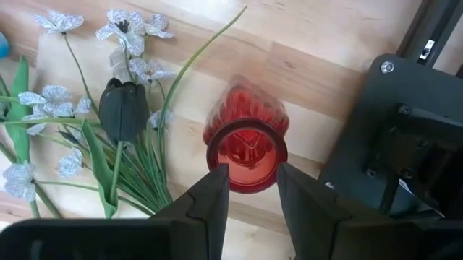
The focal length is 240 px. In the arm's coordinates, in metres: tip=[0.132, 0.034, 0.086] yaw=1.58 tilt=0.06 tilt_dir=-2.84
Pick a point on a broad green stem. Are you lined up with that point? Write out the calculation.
Broad green stem: pixel (121, 141)
Where the gripper would land: (250, 145)
Gap right in the image: about -0.102 m
Gap up in the image: about -0.015 m
Image right, in the arm's axes = (cos(yaw), sin(yaw)) = (cos(1.58), sin(1.58)) = (-0.009, 1.000)
Image up, in the arm's axes = (-sin(yaw), cos(yaw)) = (-1.000, -0.009)
Move = gap right * image right + gap up * image up = -0.102 * (-0.009, 1.000) + (-0.015) * (-1.000, -0.009) = (0.016, -0.102) m
Target = tip + move = (0.132, 0.034) + (0.016, -0.102) = (0.148, -0.068) m
Distance to move = sqrt(0.016^2 + (-0.102)^2) = 0.103 m
Lined up (within 0.02 m)? 0.103 >= 0.02, so no
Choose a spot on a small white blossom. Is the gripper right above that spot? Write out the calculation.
Small white blossom: pixel (60, 22)
Where the gripper would land: (250, 145)
Gap right in the image: about -0.152 m
Gap up in the image: about 0.078 m
Image right, in the arm's axes = (cos(yaw), sin(yaw)) = (cos(1.58), sin(1.58)) = (-0.009, 1.000)
Image up, in the arm's axes = (-sin(yaw), cos(yaw)) = (-1.000, -0.009)
Move = gap right * image right + gap up * image up = -0.152 * (-0.009, 1.000) + 0.078 * (-1.000, -0.009) = (-0.077, -0.153) m
Target = tip + move = (0.132, 0.034) + (-0.077, -0.153) = (0.055, -0.119) m
Distance to move = sqrt((-0.077)^2 + (-0.153)^2) = 0.171 m
Lined up (within 0.02 m)? 0.171 >= 0.02, so no
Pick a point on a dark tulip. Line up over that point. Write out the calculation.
Dark tulip: pixel (124, 113)
Where the gripper would land: (250, 145)
Gap right in the image: about -0.089 m
Gap up in the image: about 0.013 m
Image right, in the arm's axes = (cos(yaw), sin(yaw)) = (cos(1.58), sin(1.58)) = (-0.009, 1.000)
Image up, in the arm's axes = (-sin(yaw), cos(yaw)) = (-1.000, -0.009)
Move = gap right * image right + gap up * image up = -0.089 * (-0.009, 1.000) + 0.013 * (-1.000, -0.009) = (-0.012, -0.089) m
Target = tip + move = (0.132, 0.034) + (-0.012, -0.089) = (0.120, -0.055) m
Distance to move = sqrt((-0.012)^2 + (-0.089)^2) = 0.090 m
Lined up already (within 0.02 m)? 0.090 >= 0.02, so no
